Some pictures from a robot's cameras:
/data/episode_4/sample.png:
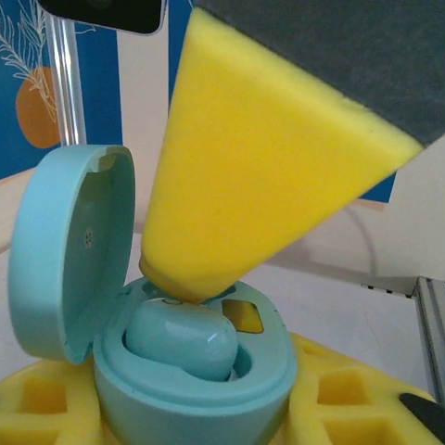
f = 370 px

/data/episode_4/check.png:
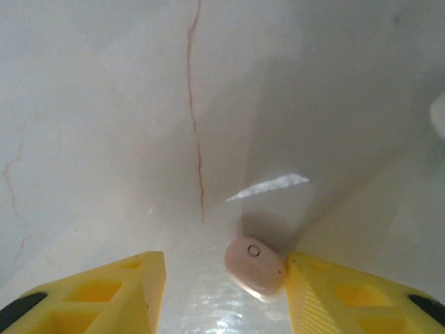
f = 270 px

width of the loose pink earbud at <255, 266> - 2.1 cm.
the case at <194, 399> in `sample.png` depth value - 5.5 cm.
